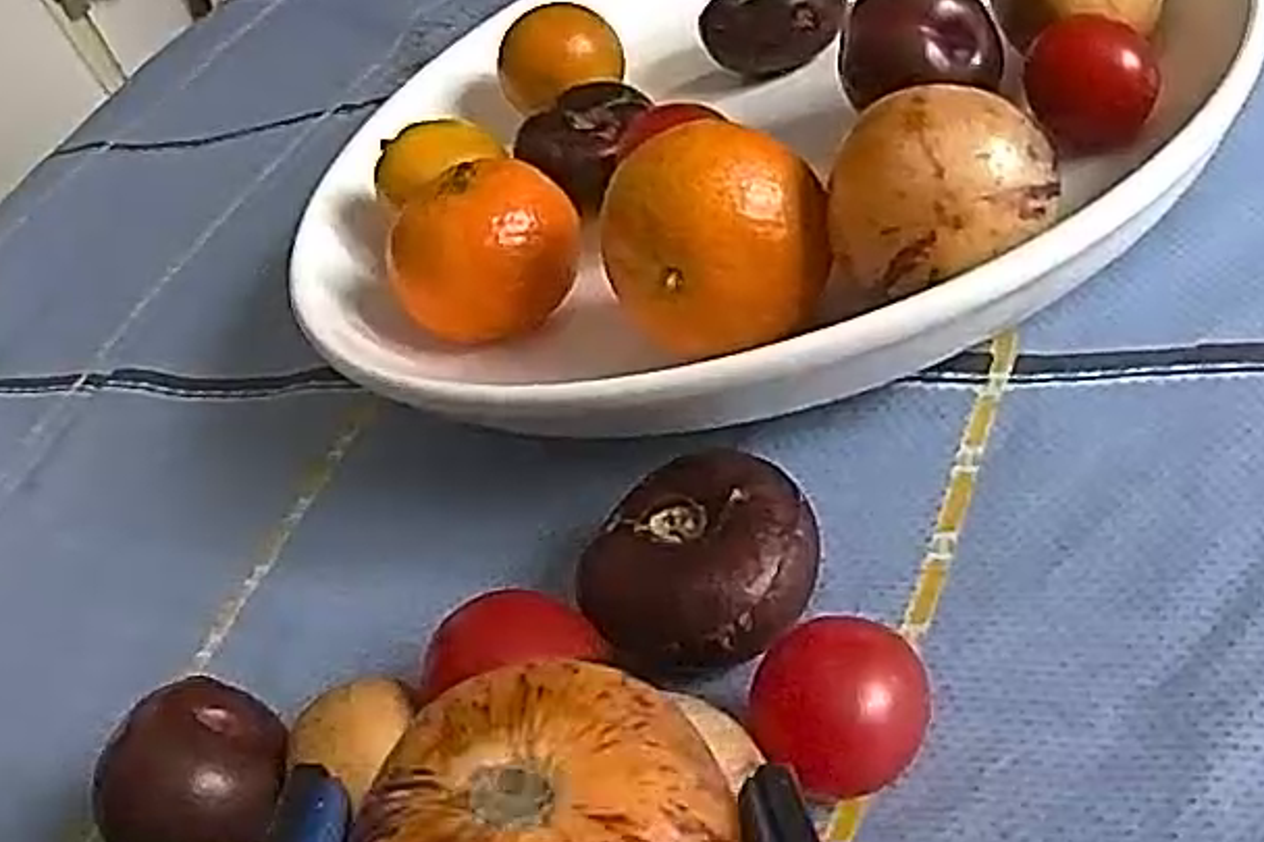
Q: Of left or right, which half of the picture lacks the brown fruit at 949,171?
A: left
Q: If someone named the wrong side of the orange speckled fruit at 487,248 for the brown fruit at 949,171 from the camera's view, which side would the error say: right or left?
A: left
